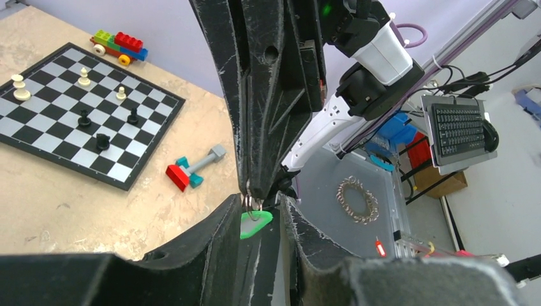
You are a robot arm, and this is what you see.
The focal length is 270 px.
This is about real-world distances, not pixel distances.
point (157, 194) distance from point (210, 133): 9.3 in
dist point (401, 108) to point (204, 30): 30.2 in
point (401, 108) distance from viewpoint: 31.6 in
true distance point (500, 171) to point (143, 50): 110.1 in
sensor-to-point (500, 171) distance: 90.8 in
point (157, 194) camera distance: 23.8 in
